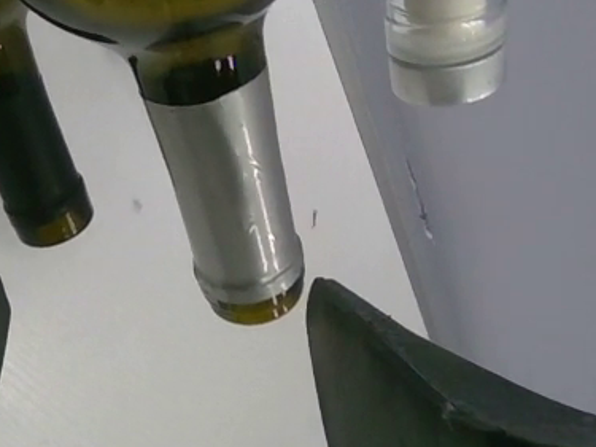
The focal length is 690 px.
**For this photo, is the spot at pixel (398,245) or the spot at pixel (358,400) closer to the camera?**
the spot at pixel (358,400)

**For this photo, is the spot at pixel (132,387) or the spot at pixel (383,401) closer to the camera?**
the spot at pixel (383,401)

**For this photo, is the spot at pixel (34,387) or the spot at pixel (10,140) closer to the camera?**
the spot at pixel (10,140)

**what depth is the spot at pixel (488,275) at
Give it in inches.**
24.9 in

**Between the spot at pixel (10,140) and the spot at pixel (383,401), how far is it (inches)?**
6.4 in

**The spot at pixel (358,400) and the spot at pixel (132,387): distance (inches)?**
10.7 in

